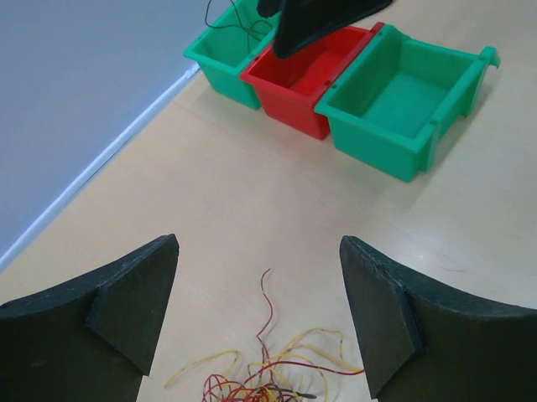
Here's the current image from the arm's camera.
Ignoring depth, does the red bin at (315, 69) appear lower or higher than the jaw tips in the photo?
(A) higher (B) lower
A
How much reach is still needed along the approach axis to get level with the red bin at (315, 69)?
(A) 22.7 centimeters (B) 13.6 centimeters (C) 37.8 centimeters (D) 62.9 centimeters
C
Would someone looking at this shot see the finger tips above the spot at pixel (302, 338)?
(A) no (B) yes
B
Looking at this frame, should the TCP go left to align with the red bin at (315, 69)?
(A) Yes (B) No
B
